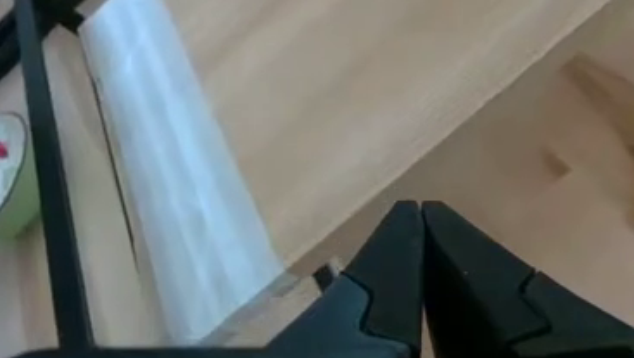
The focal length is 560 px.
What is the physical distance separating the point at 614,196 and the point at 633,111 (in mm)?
46

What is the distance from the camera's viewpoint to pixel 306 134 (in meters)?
0.185

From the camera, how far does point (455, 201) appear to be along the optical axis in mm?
309

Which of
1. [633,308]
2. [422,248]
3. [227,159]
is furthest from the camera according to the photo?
[633,308]

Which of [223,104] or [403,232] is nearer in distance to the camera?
[403,232]

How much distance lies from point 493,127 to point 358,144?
4.1cm

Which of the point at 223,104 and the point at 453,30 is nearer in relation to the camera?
the point at 453,30

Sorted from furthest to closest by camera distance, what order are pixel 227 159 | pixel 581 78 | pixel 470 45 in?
pixel 581 78 > pixel 227 159 > pixel 470 45

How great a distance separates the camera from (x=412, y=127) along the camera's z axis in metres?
0.163

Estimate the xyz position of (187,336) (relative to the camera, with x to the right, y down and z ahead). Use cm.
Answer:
(-3.9, 4.8, 18.0)

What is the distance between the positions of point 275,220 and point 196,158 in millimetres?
49

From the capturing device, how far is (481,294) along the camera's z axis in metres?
0.070

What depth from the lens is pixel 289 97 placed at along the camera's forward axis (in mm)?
196

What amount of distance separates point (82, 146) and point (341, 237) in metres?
0.433

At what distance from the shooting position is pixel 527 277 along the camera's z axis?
0.073 metres

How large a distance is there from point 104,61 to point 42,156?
85 mm

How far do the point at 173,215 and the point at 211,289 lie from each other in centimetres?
3.6

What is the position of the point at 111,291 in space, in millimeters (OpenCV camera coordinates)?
(-149, 81, 436)

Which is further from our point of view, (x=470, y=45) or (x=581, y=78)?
(x=581, y=78)

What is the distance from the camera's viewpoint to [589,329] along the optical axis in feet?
0.197

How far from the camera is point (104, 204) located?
482 millimetres

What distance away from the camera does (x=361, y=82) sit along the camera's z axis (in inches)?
7.10

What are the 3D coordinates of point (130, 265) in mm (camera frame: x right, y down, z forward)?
(-136, 63, 435)
